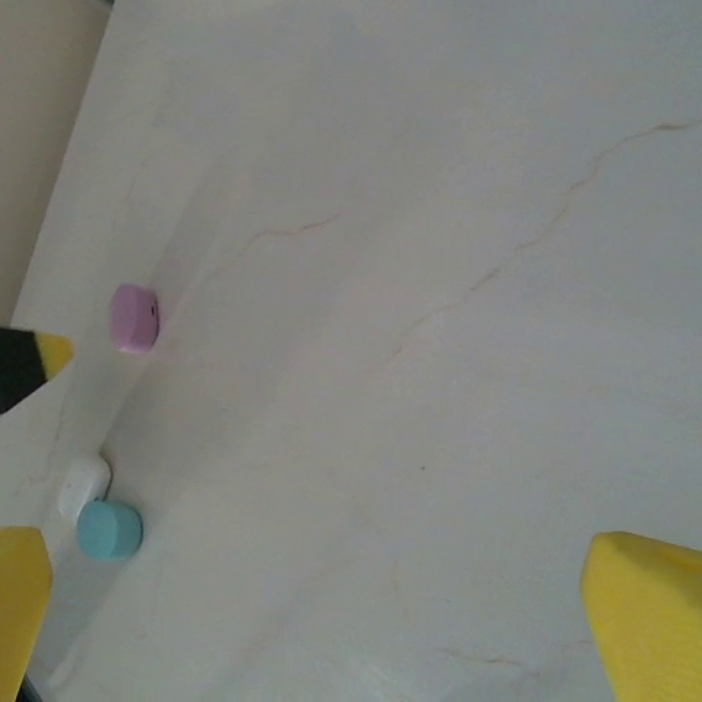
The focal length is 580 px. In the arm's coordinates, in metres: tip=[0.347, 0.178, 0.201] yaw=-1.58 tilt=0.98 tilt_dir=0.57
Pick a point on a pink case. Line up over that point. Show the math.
Pink case: pixel (133, 316)
Going straight down, the gripper lands at: (605, 542)
Error right in the picture ≈ -0.323 m
Error up in the picture ≈ 0.169 m
Picture right, in the arm's axes = (cos(yaw), sin(yaw)) = (cos(-1.58), sin(-1.58)) = (-0.009, -1.000)
Picture up, in the arm's axes = (-sin(yaw), cos(yaw)) = (1.000, -0.009)
Move = error right * picture right + error up * picture up = -0.323 * (-0.009, -1.000) + 0.169 * (1.000, -0.009) = (0.172, 0.321) m
New position = tip + move = (0.347, 0.178) + (0.172, 0.321) = (0.519, 0.499) m
Distance to move = sqrt(0.172^2 + 0.321^2) = 0.364 m
Lined up already (within 0.02 m)? 0.364 >= 0.02, so no
